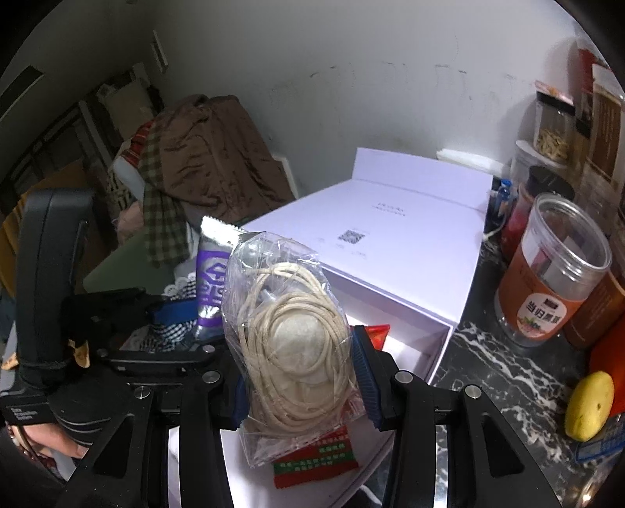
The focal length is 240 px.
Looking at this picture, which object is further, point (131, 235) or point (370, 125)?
point (131, 235)

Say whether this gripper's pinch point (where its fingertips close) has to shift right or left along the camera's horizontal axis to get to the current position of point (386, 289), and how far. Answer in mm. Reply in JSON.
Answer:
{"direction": "right", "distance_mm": 53}

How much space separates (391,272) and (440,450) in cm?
14.6

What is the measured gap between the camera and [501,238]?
226 millimetres

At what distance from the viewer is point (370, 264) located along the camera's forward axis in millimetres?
181

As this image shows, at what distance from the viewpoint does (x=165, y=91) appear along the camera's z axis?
57.70 inches

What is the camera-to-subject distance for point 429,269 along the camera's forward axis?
0.560 ft

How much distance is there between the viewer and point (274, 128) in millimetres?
691

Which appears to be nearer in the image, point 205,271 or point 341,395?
point 341,395

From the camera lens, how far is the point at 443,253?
0.607 feet

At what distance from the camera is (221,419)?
2.38 inches

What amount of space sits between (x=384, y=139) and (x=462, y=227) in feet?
0.95

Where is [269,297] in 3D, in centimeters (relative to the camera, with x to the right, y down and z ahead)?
(-2.0, 1.5, 12.0)

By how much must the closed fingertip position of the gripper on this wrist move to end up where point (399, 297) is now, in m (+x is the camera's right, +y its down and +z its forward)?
(0.060, -0.016, 0.023)

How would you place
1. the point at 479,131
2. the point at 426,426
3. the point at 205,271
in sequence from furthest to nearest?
the point at 479,131 → the point at 205,271 → the point at 426,426

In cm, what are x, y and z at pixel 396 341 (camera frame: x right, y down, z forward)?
(7.4, 6.2, 18.5)

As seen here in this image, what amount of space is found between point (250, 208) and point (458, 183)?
60.4cm

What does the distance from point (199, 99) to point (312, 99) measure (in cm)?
38.7

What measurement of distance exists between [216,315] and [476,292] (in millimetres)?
233

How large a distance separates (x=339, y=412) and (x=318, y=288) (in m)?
0.06

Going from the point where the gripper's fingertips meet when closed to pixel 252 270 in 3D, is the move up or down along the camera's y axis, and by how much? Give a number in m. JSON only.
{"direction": "up", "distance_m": 0.035}

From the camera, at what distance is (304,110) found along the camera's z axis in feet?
1.75

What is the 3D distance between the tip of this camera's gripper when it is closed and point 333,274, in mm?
67

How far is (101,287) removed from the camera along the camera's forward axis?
0.72 meters

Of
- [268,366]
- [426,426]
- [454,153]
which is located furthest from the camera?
[454,153]

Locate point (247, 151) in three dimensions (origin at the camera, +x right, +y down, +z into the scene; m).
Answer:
(-0.195, -0.370, 0.687)

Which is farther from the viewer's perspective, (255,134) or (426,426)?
(255,134)
